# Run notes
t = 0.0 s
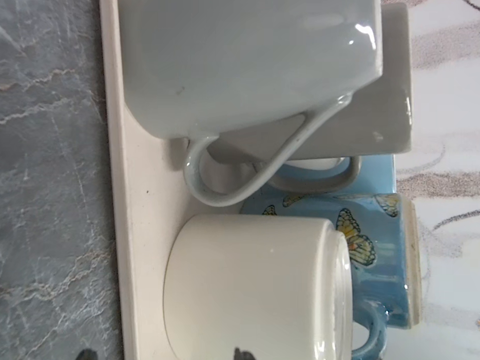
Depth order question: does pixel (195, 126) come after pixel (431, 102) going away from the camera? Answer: no
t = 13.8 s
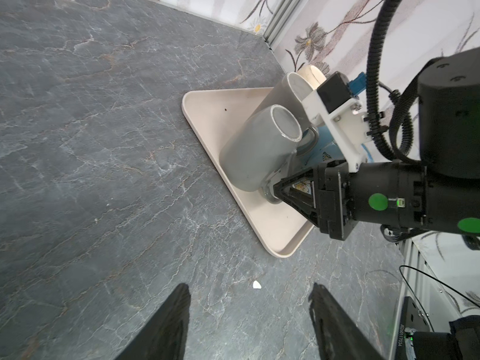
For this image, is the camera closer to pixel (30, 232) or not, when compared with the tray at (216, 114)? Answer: yes
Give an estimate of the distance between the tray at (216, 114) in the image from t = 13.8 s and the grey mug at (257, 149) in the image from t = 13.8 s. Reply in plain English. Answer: The tray at (216, 114) in the image from t = 13.8 s and the grey mug at (257, 149) in the image from t = 13.8 s are 4.9in apart.
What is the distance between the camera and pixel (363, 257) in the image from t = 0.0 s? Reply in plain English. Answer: Relative to the camera, pixel (363, 257) in the image from t = 0.0 s sits at a depth of 9.3in.
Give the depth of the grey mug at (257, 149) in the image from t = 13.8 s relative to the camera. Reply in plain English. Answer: The grey mug at (257, 149) in the image from t = 13.8 s has a depth from the camera of 9.7in.
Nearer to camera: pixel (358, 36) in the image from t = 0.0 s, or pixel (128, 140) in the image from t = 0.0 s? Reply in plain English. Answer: Depth-wise, of pixel (358, 36) in the image from t = 0.0 s and pixel (128, 140) in the image from t = 0.0 s, the nearer is pixel (358, 36) in the image from t = 0.0 s.
